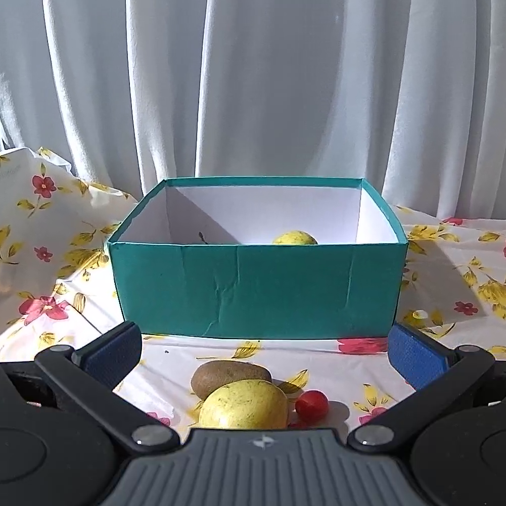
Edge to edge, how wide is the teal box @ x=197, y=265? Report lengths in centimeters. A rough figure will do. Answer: About 28 centimeters
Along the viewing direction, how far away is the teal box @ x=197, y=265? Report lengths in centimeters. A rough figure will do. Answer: About 34 centimeters
